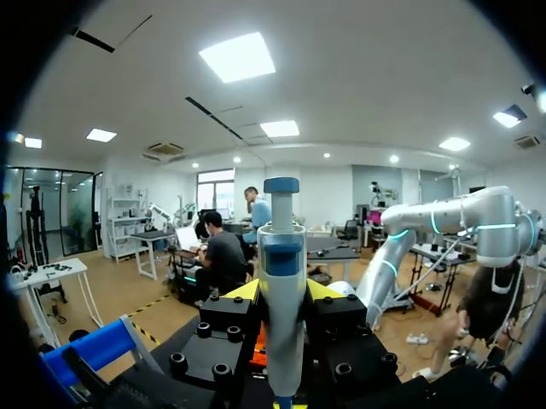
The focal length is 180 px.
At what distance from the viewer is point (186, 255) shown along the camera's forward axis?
1757mm

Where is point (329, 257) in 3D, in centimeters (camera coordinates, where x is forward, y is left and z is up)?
(174.0, -47.7, -44.4)

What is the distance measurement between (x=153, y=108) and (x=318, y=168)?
14.651ft

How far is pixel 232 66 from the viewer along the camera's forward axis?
4.106 feet

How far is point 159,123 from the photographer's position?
2180mm

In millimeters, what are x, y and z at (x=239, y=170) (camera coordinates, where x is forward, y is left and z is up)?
(5577, 1366, 1367)

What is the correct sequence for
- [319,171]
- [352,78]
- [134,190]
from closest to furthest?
[352,78] → [134,190] → [319,171]

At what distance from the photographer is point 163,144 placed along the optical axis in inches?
120.51

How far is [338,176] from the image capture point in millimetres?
5095

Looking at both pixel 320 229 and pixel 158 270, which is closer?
pixel 158 270

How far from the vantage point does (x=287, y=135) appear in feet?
10.855

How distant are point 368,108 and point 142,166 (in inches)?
210.41

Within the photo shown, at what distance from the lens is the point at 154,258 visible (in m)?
3.406

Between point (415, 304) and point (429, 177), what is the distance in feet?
15.899

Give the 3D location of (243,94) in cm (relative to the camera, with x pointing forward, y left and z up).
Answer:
(186.9, 48.1, 149.2)

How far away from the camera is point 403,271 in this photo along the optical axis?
2882 mm

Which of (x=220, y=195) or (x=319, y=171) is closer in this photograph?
(x=319, y=171)

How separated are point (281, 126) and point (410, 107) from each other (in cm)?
210.9

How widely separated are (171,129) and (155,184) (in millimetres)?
2552

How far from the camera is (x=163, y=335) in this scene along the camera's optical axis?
3.964 ft

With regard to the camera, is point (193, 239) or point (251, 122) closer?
point (193, 239)

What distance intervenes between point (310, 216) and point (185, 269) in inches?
146.68

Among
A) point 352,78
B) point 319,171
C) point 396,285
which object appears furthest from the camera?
point 319,171
